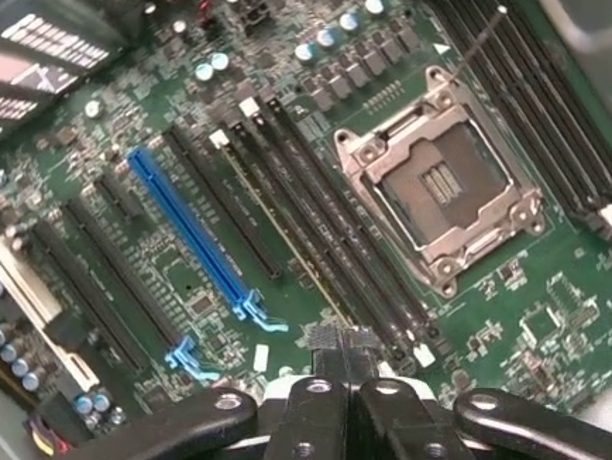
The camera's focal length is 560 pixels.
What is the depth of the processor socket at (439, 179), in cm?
28.5
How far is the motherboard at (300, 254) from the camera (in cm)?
28.3
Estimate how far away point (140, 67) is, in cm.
27.5
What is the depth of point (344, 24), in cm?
26.9
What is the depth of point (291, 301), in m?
0.285
